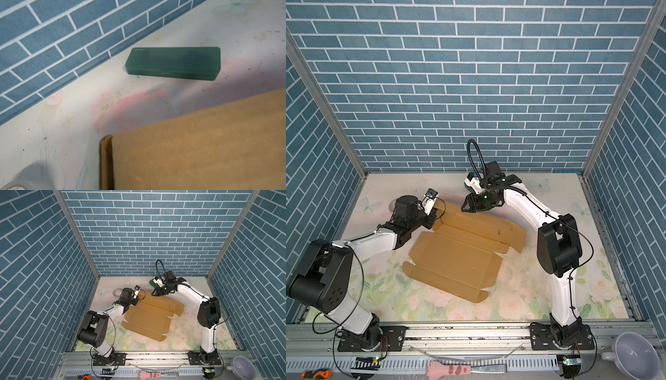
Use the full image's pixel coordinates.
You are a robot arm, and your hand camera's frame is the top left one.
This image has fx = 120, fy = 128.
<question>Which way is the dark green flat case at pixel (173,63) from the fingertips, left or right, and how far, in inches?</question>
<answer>right by 4.3 inches</answer>
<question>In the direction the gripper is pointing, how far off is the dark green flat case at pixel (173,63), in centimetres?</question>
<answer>approximately 22.1 centimetres</answer>
